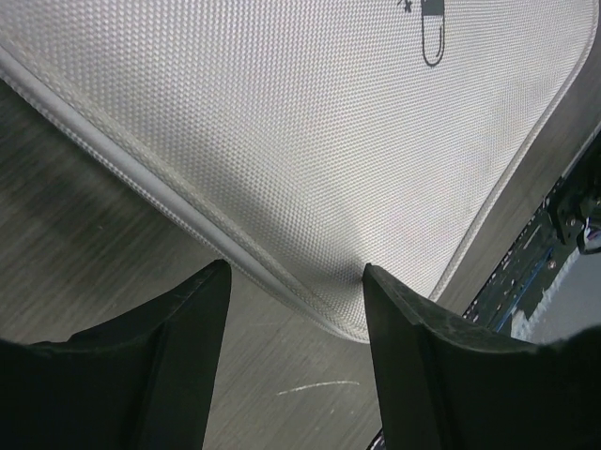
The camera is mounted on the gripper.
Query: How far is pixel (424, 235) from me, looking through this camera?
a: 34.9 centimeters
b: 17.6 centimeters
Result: b
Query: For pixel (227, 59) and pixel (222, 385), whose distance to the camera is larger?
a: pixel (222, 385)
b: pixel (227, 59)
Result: a
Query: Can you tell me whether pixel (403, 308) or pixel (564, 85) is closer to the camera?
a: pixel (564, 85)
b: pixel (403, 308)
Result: b
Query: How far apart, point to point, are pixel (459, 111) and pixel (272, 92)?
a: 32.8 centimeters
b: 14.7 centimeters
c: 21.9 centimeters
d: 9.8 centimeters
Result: d
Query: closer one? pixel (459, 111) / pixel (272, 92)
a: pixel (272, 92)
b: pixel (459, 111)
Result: a
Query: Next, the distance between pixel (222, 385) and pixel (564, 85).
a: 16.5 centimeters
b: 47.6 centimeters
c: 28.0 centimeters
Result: c
